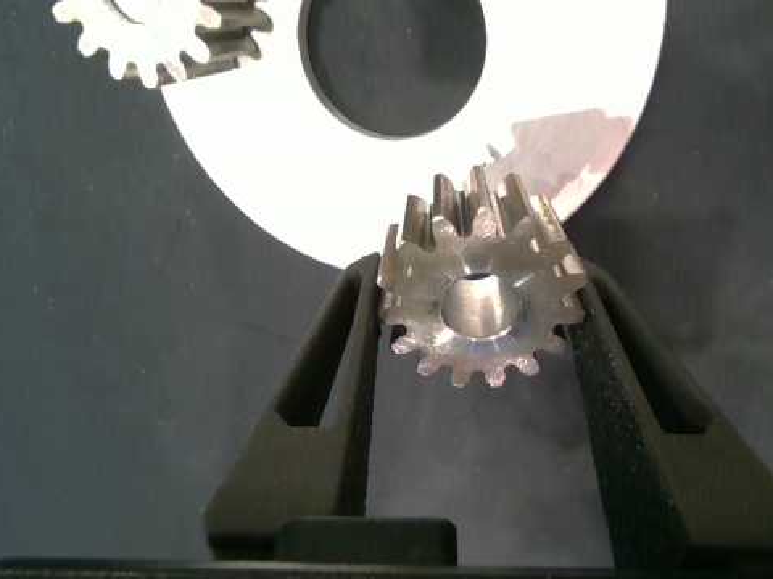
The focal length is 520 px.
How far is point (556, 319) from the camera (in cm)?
10.3
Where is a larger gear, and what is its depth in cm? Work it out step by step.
Pixel: (480, 271)
Opposite edges: (379, 276), (585, 276)
Size in pixels = 585 - 379 = 206 px
Actual size ≈ 3.9 cm
Distance from the camera = focal length · actual size / size in pixels = 520 · 3.9 / 206 = 9.8 cm
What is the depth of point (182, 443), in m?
0.227
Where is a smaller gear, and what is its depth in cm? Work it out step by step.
Pixel: (173, 41)
Opposite edges: (78, 44), (256, 44)
Size in pixels = 256 - 78 = 178 px
Actual size ≈ 3.9 cm
Distance from the camera = focal length · actual size / size in pixels = 520 · 3.9 / 178 = 11.4 cm
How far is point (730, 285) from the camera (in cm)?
16.7
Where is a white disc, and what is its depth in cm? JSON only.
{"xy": [319, 179], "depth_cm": 15.8}
